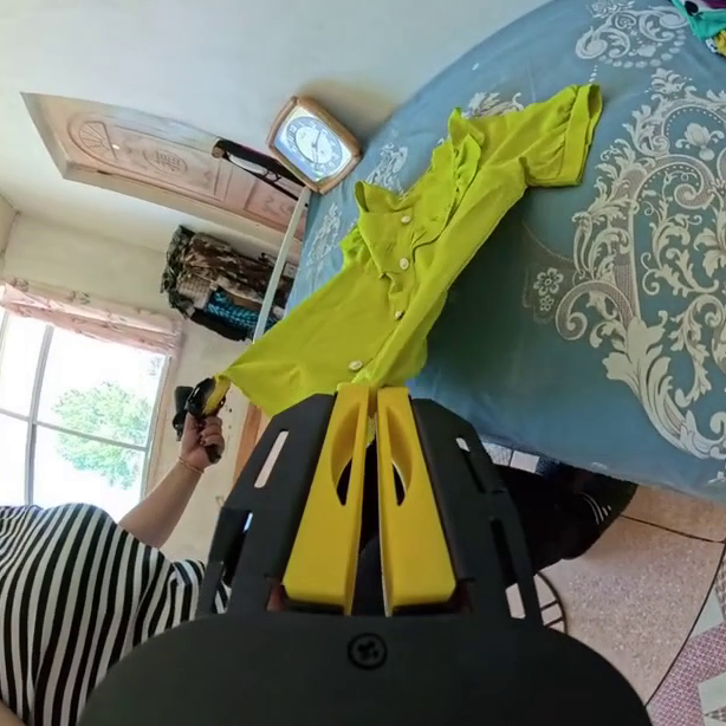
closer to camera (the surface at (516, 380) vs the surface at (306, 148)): the surface at (516, 380)
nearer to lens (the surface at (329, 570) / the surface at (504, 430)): the surface at (329, 570)
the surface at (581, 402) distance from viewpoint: 267 mm
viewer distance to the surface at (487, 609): 50 mm
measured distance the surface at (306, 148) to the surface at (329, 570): 1359 mm
